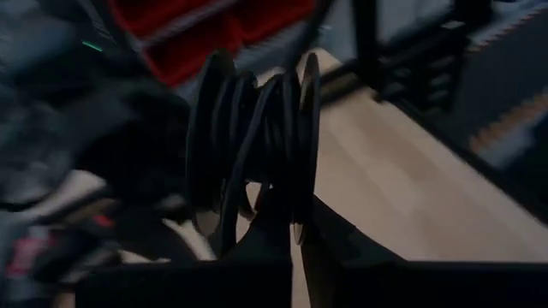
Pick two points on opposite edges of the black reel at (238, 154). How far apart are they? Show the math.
True span ≈ 4.3 cm
Endpoints: (187, 152), (316, 157)
Apparent span = √((316 - 187)² + (157 - 152)²) = 129 px
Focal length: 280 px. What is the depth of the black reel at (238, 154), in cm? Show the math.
Distance = focal length · true span / apparent span = 280 · 4.3 / 129 = 9.3 cm
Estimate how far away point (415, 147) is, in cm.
40.4
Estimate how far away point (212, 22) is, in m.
1.571
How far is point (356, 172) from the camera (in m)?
0.407
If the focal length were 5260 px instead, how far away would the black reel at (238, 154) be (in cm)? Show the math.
Distance = focal length · true span / apparent span = 5260 · 4.3 / 129 = 175.3 cm
